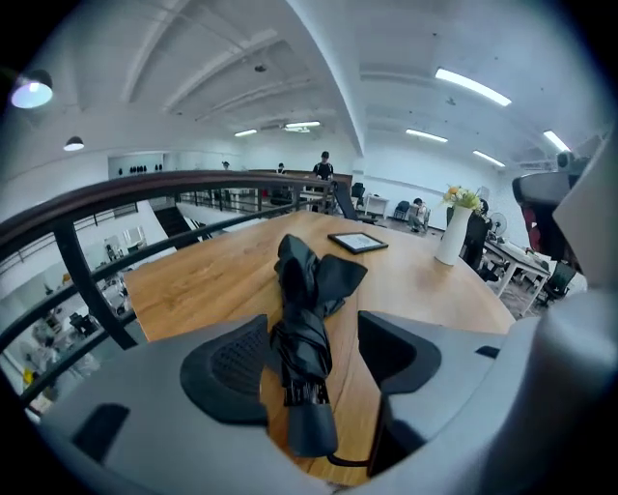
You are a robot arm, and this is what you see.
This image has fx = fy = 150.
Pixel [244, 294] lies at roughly 265 millimetres from the camera.
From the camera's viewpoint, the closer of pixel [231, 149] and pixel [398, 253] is pixel [398, 253].
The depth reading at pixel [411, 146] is 4339 millimetres.
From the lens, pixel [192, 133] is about 4009 millimetres away.
